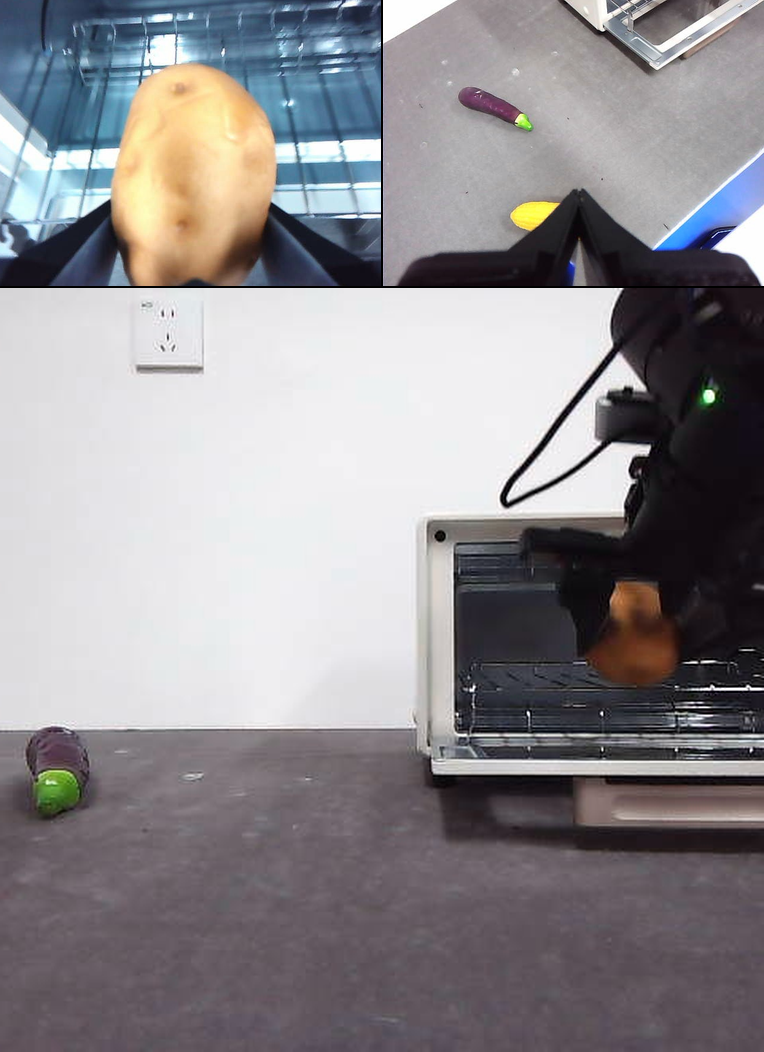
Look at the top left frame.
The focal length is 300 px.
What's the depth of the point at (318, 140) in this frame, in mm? Approximately 217 mm.
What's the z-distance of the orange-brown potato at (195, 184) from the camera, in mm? Approximately 84 mm.
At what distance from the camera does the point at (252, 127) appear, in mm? Approximately 90 mm.
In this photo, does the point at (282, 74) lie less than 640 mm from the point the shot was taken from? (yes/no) Yes.
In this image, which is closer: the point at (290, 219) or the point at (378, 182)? The point at (290, 219).
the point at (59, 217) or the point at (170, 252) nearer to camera The point at (170, 252).
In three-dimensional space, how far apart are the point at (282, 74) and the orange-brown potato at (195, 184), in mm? Approximately 204 mm.
